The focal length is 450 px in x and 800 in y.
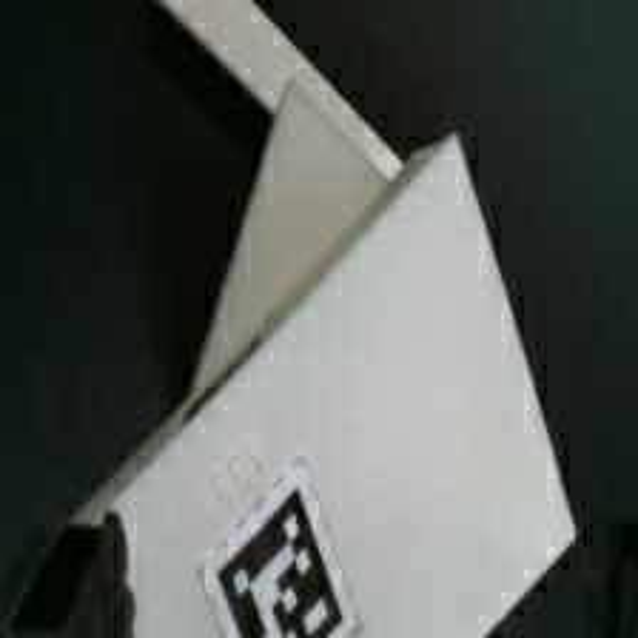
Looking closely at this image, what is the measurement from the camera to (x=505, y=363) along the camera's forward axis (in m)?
0.10

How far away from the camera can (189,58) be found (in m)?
0.24

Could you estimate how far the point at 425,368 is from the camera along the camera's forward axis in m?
0.10

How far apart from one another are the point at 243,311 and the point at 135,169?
146 millimetres

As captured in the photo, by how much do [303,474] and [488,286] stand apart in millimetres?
46

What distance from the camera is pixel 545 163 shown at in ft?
0.90

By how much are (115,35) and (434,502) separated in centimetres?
21.4

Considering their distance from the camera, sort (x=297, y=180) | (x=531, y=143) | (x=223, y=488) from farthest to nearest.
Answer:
(x=531, y=143)
(x=297, y=180)
(x=223, y=488)

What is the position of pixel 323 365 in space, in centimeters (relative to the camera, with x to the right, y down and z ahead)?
(0.0, 0.6, 9.5)

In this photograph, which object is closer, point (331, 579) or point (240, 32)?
point (331, 579)

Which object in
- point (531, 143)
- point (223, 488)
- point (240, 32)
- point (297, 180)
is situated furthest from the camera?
point (531, 143)

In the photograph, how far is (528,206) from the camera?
10.81 inches

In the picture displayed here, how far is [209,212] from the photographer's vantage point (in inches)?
9.82

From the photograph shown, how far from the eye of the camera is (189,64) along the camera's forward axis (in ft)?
0.79

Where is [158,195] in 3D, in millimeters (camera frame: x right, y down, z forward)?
(-90, -36, 245)

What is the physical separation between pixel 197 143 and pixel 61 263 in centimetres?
8.1

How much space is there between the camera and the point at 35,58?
0.750 ft

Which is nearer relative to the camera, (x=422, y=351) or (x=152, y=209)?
(x=422, y=351)

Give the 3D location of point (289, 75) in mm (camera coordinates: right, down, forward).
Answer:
(-17, -65, 219)

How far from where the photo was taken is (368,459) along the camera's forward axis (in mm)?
98

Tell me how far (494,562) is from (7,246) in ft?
0.82

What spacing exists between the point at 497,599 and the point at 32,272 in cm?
24.1

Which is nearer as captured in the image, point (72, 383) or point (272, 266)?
point (272, 266)
